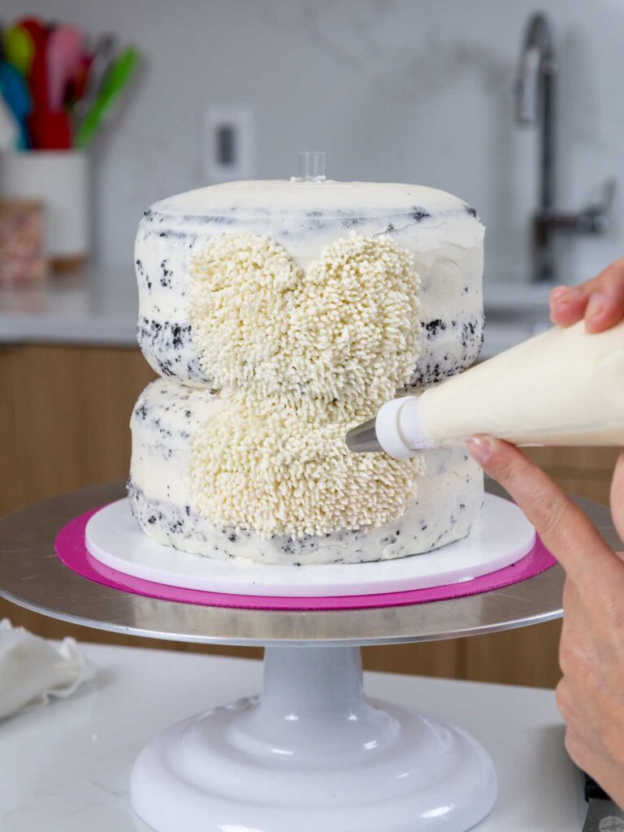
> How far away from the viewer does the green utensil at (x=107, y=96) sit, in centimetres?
238.9
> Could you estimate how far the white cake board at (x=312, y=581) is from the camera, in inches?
39.2
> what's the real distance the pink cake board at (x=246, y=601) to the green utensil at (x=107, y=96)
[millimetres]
1519
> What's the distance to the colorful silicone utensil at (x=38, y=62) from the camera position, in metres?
2.335
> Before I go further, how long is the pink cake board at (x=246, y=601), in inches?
10.5
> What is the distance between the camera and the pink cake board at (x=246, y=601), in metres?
0.979
